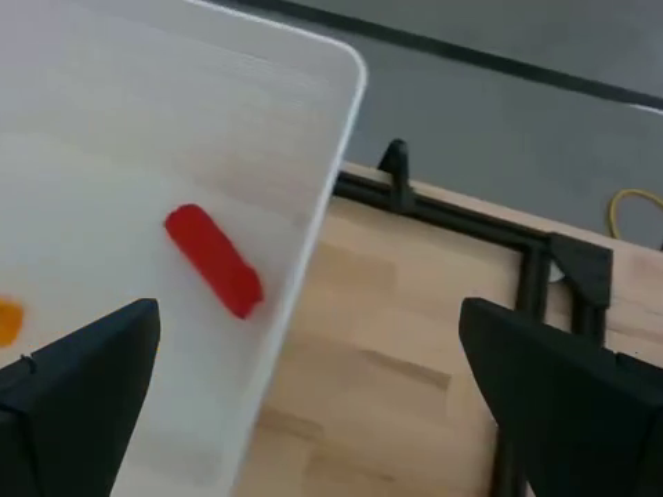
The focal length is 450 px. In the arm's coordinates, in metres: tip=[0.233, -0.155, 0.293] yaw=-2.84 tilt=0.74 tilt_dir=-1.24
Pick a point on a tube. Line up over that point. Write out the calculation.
Tube: at (213, 260)
Going straight down, the gripper lands at: (301, 398)
Offset right in the picture ≈ -0.077 m
Offset up in the picture ≈ 0.113 m
Picture right, in the arm's axes = (cos(yaw), sin(yaw)) = (cos(-2.84), sin(-2.84)) = (-0.955, -0.297)
Picture up, in the arm's axes = (-sin(yaw), cos(yaw)) = (0.297, -0.955)
Move = offset right * picture right + offset up * picture up = -0.077 * (-0.955, -0.297) + 0.113 * (0.297, -0.955) = (0.107, -0.085) m
Goal = tip + move = (0.233, -0.155) + (0.107, -0.085) = (0.340, -0.240) m
Distance to move = sqrt(0.107^2 + (-0.085)^2) = 0.137 m
Lined up before the move (within 0.02 m)? 0.137 >= 0.02, so no
